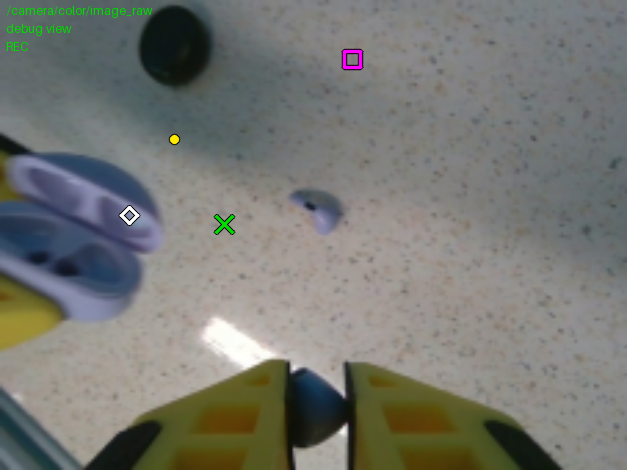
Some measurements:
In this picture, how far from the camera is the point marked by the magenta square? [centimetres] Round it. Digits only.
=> 21
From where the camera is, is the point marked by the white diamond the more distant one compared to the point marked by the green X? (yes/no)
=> no
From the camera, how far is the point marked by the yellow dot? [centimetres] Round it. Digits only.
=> 26
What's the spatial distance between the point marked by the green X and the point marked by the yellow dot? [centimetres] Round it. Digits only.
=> 7
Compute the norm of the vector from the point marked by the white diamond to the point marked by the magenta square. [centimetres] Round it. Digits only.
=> 16
